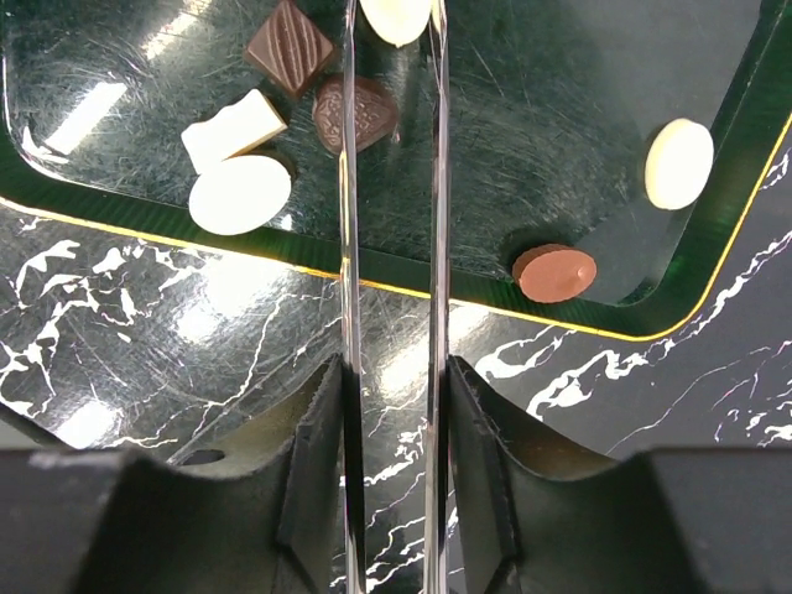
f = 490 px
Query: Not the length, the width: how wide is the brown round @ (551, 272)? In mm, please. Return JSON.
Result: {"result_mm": 26}
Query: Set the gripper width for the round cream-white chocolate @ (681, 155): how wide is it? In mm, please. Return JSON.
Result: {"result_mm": 29}
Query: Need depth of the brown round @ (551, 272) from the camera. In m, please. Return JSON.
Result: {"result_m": 0.214}
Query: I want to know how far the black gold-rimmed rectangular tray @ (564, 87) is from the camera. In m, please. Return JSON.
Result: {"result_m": 0.204}
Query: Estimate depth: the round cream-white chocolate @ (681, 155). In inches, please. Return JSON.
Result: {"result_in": 8.4}
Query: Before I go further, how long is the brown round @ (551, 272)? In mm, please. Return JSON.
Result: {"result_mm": 39}
